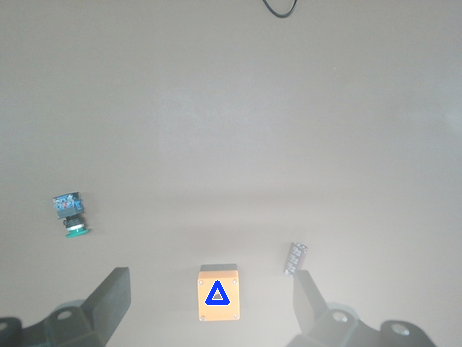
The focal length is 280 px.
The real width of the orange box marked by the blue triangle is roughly 3 in.
